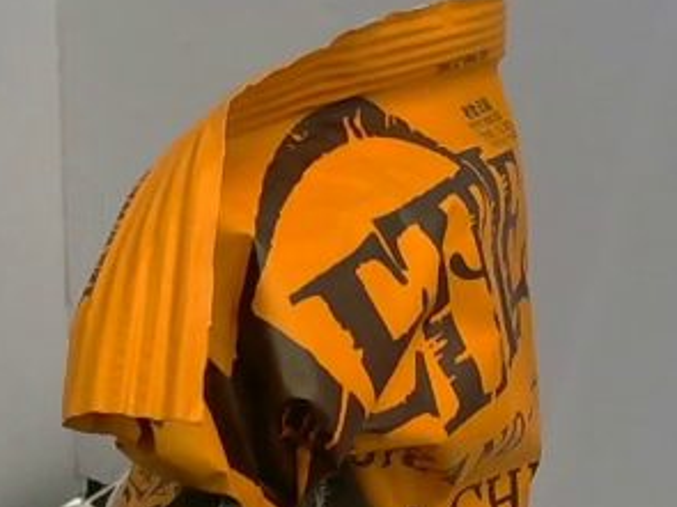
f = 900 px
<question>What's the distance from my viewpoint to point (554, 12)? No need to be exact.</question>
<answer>Along the camera's viewing axis, point (554, 12) is 17 inches out.</answer>
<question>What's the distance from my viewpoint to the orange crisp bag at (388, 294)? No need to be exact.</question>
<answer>Along the camera's viewing axis, the orange crisp bag at (388, 294) is 5 inches out.</answer>
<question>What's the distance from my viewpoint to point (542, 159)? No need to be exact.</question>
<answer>Along the camera's viewing axis, point (542, 159) is 18 inches out.</answer>
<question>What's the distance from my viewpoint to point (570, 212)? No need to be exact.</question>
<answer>Along the camera's viewing axis, point (570, 212) is 18 inches out.</answer>
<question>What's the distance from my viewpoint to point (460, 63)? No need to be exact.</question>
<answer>Along the camera's viewing axis, point (460, 63) is 6 inches out.</answer>
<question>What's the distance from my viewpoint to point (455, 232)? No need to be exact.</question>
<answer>Along the camera's viewing axis, point (455, 232) is 6 inches out.</answer>
